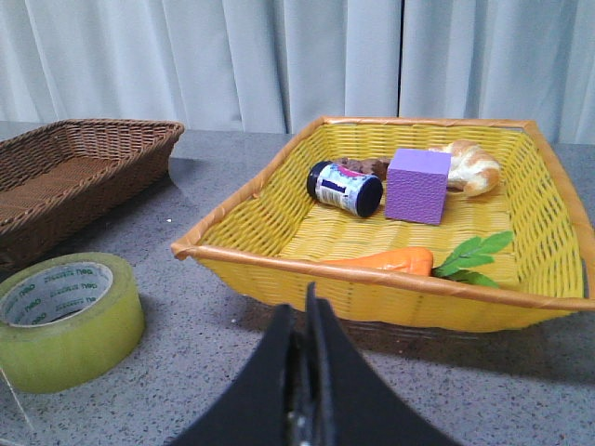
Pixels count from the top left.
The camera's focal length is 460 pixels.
> With the camera turned upside down around its lens axis, which side of the croissant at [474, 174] would the tape be on, left or right?
right
> Is it correct to say that the tape sits nearer to the camera than the croissant?
yes
> If the image were displayed upside down on a monitor, which of the purple block at [418, 172] or the tape would a viewer see further up the screen?
the tape
> In a top-to-bottom list of what's in the photo, would the croissant be placed ahead of the tape?
yes
> Hit the purple block at [418, 172] from its right side, as seen in the image: would it move toward the picture's middle?
yes
> Cutting the photo along a vertical line between the croissant and the tape, which half, left or right, would the tape end up in?
left
